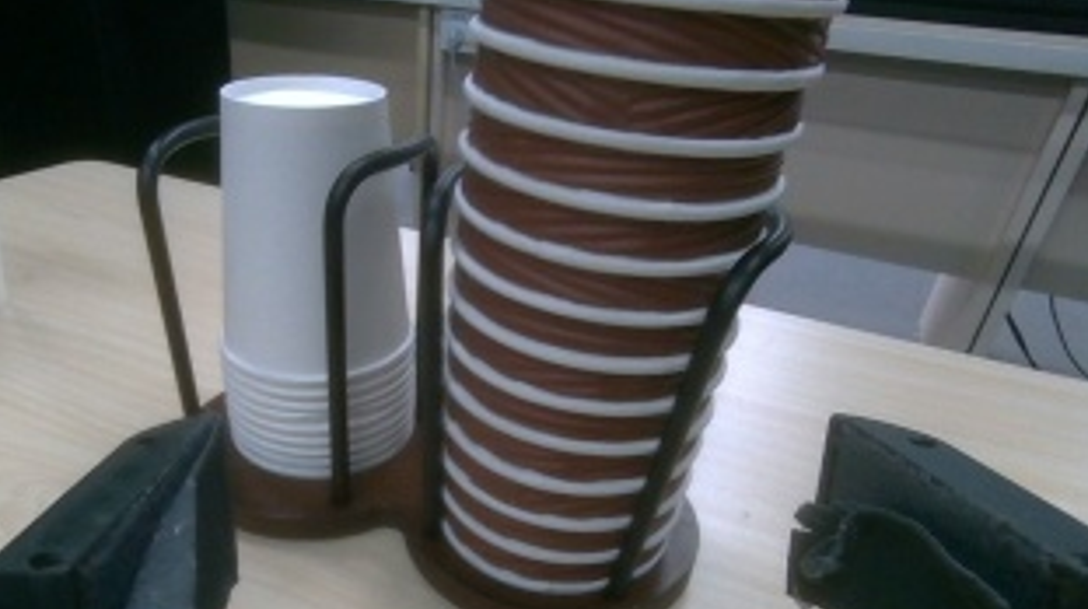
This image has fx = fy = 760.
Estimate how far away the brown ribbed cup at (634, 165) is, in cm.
18.8
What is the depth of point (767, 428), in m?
0.358
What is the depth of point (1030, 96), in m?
1.246
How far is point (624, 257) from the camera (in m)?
0.182
